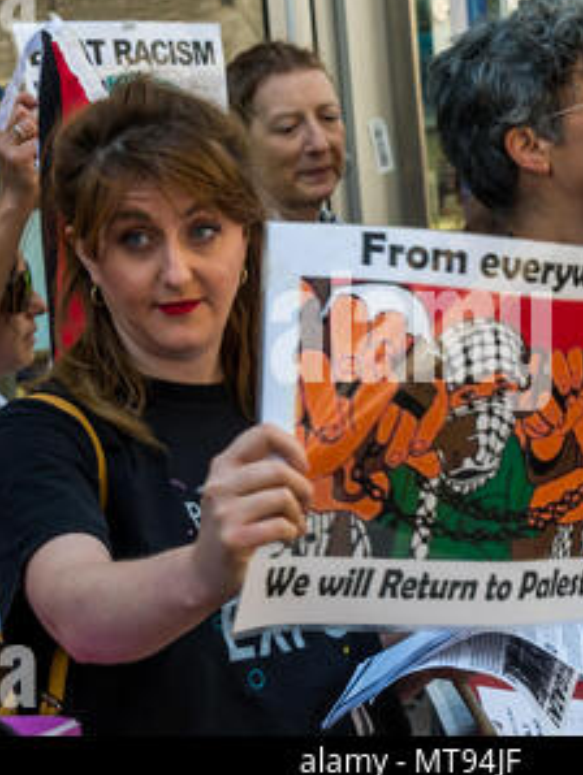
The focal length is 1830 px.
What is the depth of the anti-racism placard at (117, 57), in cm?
311.3
